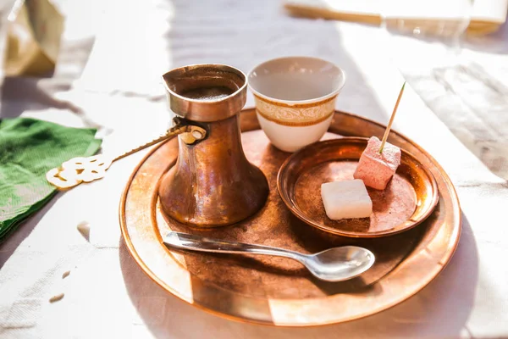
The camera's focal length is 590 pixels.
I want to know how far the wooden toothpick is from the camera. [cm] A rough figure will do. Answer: ~38 centimetres.
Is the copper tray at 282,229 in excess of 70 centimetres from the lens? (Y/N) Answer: N.
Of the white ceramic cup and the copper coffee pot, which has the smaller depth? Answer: The copper coffee pot.
